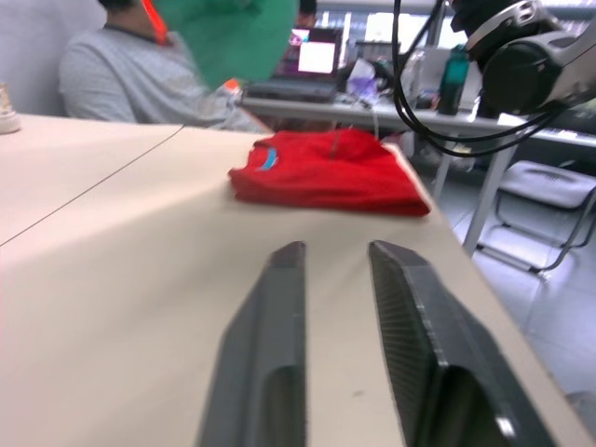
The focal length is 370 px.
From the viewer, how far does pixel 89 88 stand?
0.86 metres

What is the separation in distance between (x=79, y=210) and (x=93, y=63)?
2.128ft

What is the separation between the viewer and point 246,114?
1087mm

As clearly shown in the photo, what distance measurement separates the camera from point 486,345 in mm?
62

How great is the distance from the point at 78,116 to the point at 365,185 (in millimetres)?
796

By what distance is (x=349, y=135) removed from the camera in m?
0.53

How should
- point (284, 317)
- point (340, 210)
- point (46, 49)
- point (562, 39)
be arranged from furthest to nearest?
1. point (46, 49)
2. point (340, 210)
3. point (562, 39)
4. point (284, 317)

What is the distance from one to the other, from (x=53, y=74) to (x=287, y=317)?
3.364 ft

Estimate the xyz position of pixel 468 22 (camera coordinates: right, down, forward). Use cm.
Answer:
(15.9, -18.5, 33.4)

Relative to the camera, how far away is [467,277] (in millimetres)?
309

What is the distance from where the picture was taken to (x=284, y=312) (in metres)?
0.06

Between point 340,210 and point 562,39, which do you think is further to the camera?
point 340,210

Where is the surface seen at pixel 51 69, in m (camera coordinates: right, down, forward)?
(-0.567, -0.355, 0.835)

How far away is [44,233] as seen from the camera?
1.087ft

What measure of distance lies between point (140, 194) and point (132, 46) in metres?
0.62

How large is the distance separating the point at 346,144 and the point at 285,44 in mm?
240

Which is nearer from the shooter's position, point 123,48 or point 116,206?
point 116,206

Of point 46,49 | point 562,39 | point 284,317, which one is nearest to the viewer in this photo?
point 284,317

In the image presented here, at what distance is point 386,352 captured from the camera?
0.08m

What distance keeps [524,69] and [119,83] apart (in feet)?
2.73

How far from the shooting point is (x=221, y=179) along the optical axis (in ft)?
1.64

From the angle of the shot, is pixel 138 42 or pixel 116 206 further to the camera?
pixel 138 42

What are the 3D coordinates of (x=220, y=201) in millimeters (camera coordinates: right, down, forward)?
(-90, -25, 427)
